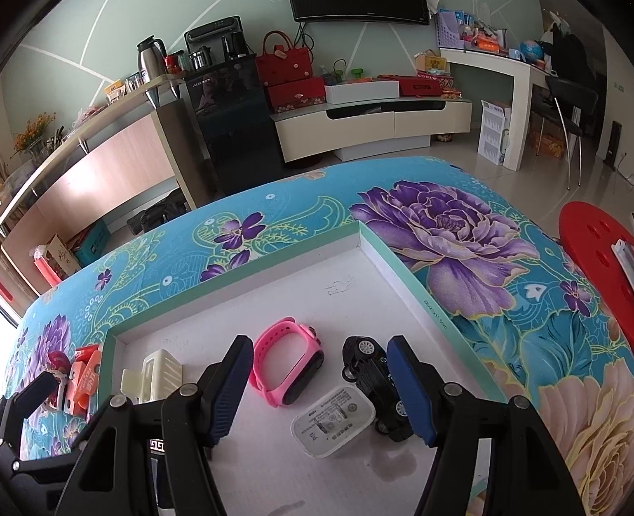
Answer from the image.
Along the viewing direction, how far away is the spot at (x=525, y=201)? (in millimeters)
The spot at (x=525, y=201) sits about 958 millimeters away.
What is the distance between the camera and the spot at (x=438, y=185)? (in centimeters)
Estimated at 30.8 centimeters.
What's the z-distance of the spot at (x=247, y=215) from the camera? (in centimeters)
Its depth is about 32.0 centimeters.
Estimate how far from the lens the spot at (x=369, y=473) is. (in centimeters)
11.0 centimeters.
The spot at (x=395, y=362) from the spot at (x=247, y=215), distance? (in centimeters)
Straight line: 27.6 centimeters.
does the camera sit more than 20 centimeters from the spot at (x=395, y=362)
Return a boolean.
false
